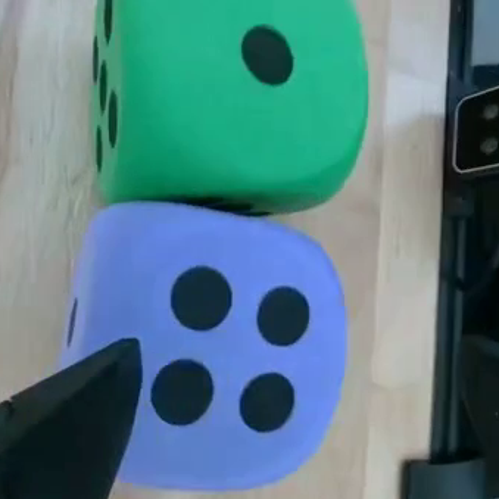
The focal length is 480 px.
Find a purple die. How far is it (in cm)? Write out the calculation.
Location: (209, 281)
Opposite edges: (180, 487), (229, 213)
Size in the image = √((229 - 180)² + (487 - 213)²) = 278 px
Real size ≈ 7.2 cm
Depth = focal length · real size / size in the image = 480 · 7.2 / 278 = 12.4 cm
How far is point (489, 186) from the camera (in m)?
0.247
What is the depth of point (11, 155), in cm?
18.1
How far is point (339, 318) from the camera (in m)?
0.138
